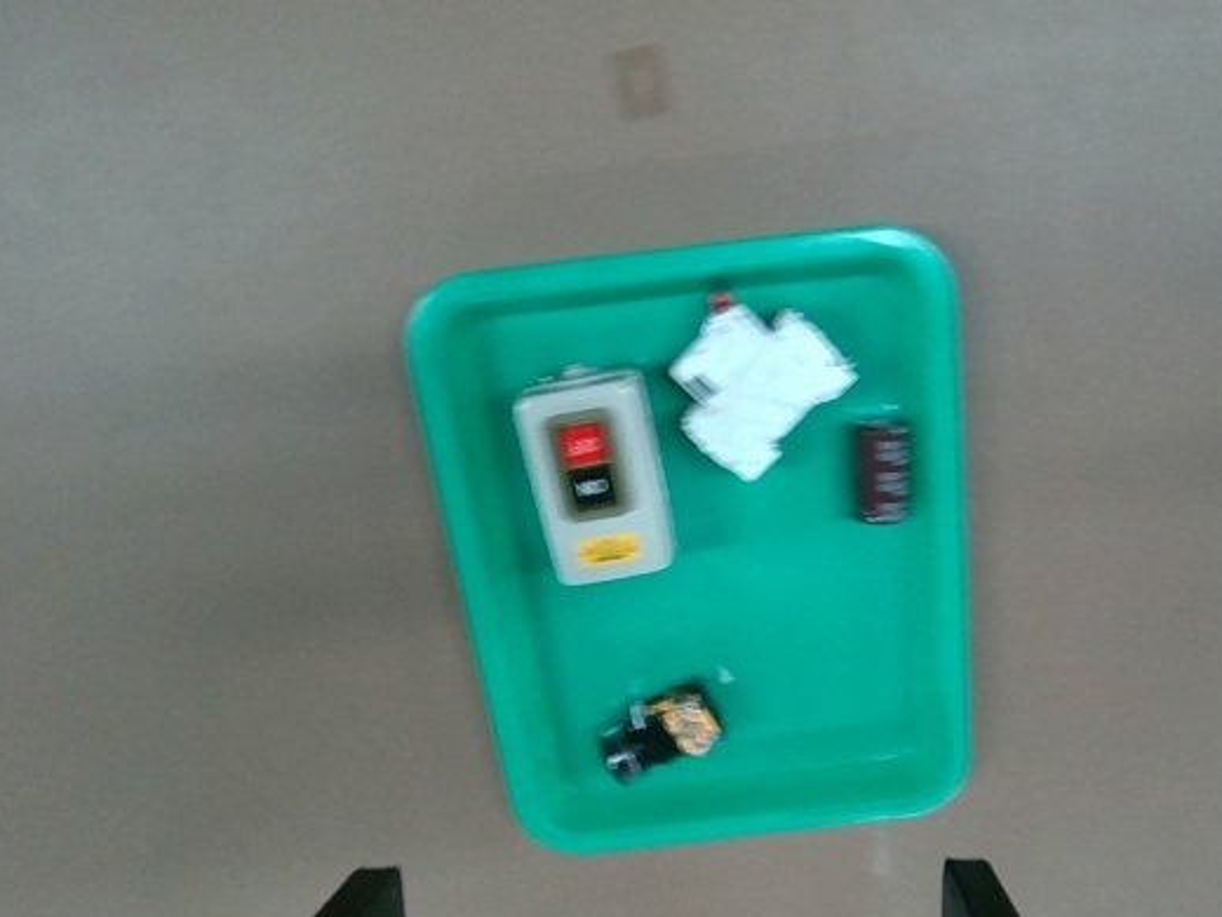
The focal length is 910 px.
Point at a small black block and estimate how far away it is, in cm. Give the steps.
Pixel: (882, 471)
Edges: (882, 422), (882, 523)
Apparent size = 523 - 422 = 101 px
Actual size ≈ 5.3 cm
Distance from the camera = focal length · actual size / apparent size = 910 · 5.3 / 101 = 47.8 cm
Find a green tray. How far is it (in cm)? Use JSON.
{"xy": [917, 739], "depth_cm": 54.4}
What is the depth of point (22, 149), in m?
0.418
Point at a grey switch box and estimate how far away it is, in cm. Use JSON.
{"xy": [595, 478], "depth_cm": 43.5}
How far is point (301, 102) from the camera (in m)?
0.416
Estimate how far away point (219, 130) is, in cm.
41.8
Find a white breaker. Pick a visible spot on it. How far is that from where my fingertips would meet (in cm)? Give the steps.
Where the fingertips would meet: pixel (678, 881), depth ≈ 16.4 cm
White breaker: pixel (762, 391), depth ≈ 44.2 cm
Ahead = object depth - fingertip depth = 44.2 - 16.4 = 27.8 cm
Right of the fingertips ≈ 2.3 cm
Down from the fingertips ≈ -13.3 cm
Total distance = √(ahead² + right² + down²) = √(27.8² + 2.3² + (-13.3)²) = 30.9 cm
